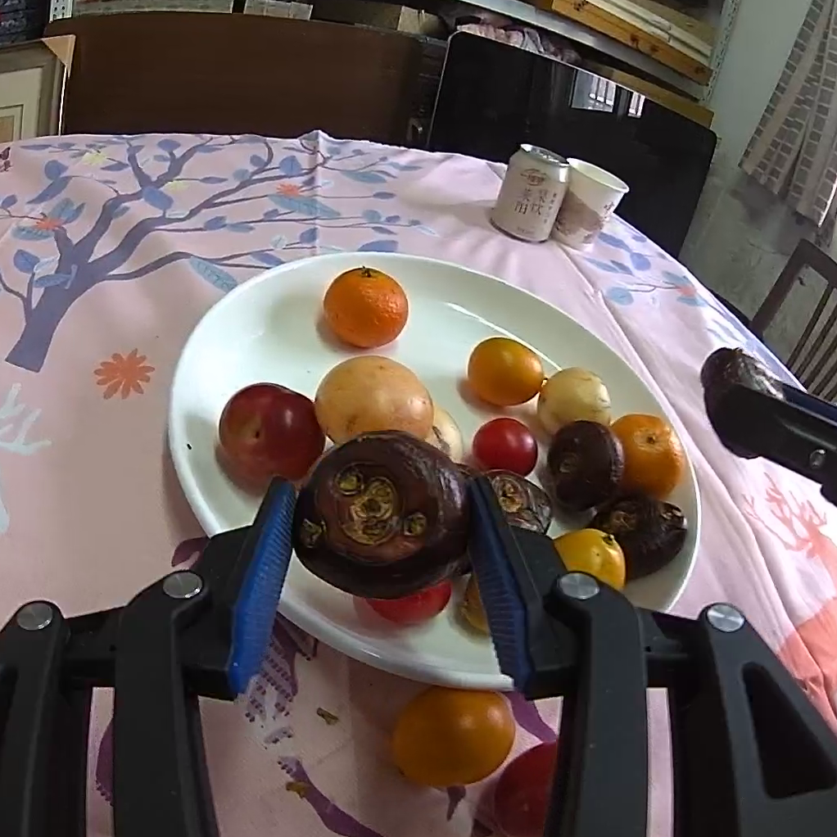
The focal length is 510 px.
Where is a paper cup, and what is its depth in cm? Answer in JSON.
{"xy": [592, 195], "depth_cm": 46.2}
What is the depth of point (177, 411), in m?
0.178
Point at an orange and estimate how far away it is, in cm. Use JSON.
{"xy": [451, 735], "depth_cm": 11.5}
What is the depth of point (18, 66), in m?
0.741
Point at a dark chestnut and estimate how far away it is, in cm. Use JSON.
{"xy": [383, 505], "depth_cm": 10.9}
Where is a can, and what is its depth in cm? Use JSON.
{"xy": [533, 187], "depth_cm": 45.4}
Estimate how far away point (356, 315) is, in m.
0.261
